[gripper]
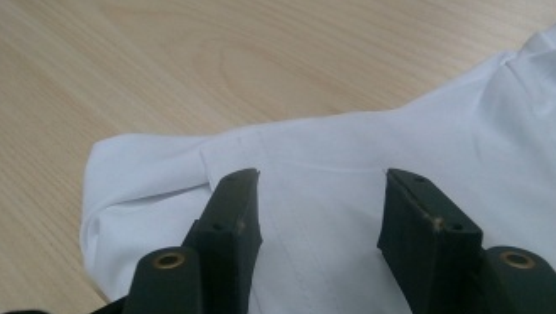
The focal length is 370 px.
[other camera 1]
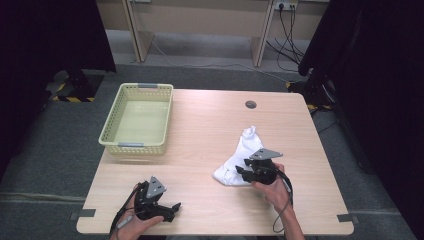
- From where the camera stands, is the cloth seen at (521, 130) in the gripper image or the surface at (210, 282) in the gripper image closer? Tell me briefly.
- the surface at (210, 282) in the gripper image
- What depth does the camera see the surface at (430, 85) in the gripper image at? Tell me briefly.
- Approximately 17.5cm.
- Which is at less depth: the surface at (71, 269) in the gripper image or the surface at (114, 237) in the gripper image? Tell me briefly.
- The surface at (114, 237) in the gripper image is the nearer one.
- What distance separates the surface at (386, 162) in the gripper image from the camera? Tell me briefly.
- Around 13.2cm.
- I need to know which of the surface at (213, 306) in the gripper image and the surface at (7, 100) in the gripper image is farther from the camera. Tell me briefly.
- My answer is the surface at (7, 100) in the gripper image.
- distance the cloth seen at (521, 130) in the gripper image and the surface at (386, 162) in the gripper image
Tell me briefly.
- Roughly 6.1cm in a straight line.
